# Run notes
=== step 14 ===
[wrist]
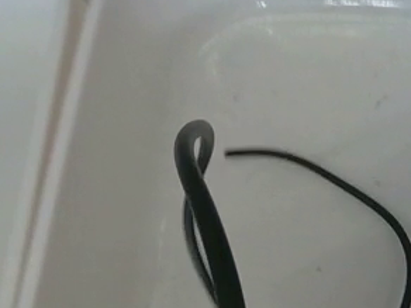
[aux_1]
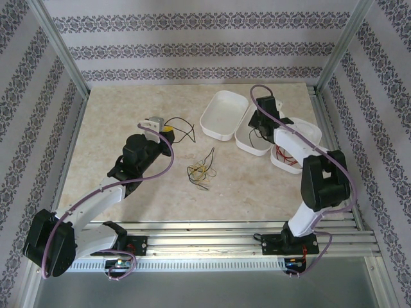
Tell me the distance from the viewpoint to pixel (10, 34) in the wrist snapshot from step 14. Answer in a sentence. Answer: Pixel (10, 34) in the wrist snapshot from step 14 sits about 10.9 inches away.
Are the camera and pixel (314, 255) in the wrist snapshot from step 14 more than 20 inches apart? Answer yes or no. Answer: no
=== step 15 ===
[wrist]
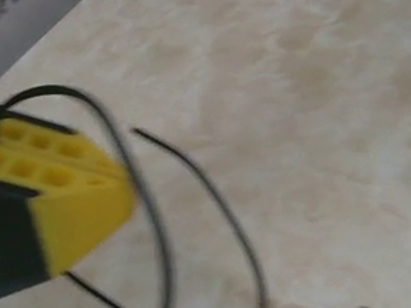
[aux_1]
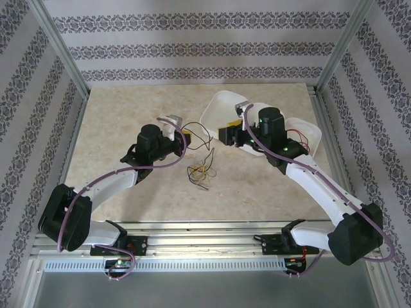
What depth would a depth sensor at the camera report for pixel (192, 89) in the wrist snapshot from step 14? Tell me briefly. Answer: Approximately 9.4 inches.
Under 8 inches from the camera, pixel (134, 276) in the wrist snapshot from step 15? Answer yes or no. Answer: no
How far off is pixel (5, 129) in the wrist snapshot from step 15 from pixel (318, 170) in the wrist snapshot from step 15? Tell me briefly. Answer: 10.7 inches
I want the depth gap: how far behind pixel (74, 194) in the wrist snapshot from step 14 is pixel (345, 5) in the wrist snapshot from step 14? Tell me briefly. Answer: 1.6 inches, approximately.
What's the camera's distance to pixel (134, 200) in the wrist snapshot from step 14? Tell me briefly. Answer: About 8.6 inches.
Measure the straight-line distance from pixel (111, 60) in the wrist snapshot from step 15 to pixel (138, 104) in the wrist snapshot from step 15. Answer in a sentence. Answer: That's roughly 3.8 inches.
